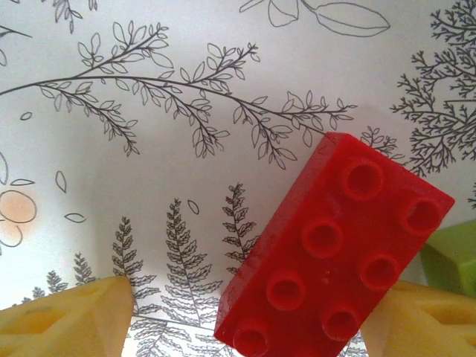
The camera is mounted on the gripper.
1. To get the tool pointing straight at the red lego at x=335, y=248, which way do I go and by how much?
The move is 0.8 in to the right and 1.1 in up.
